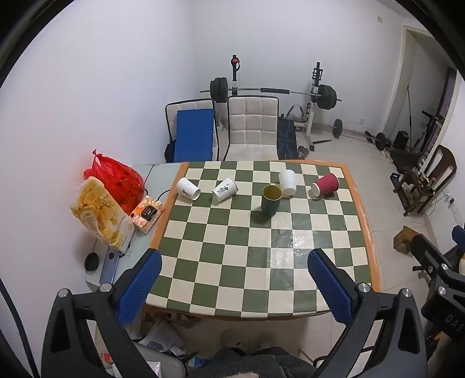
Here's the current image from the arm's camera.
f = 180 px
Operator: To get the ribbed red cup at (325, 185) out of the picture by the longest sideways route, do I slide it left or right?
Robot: Left
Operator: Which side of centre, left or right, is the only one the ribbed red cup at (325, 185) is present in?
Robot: Right
